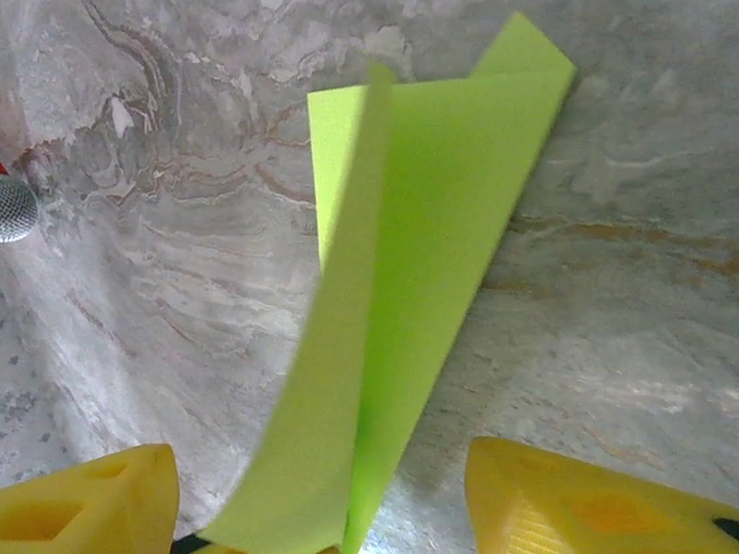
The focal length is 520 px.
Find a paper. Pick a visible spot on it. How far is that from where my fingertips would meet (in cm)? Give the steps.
Where the fingertips would meet: pixel (322, 466), depth ≈ 9.3 cm
Paper: pixel (455, 141), depth ≈ 11.5 cm
Forward = object depth − fingertip depth = 11.5 − 9.3 = 2.2 cm
Right of the fingertips ≈ 3.0 cm
Down from the fingertips ≈ -6.3 cm
Total distance = √(forward² + right² + down²) = √(2.2² + 3.0² + (-6.3)²) = 7.3 cm
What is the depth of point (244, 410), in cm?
25.3
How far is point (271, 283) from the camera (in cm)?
20.0
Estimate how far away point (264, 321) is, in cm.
21.2
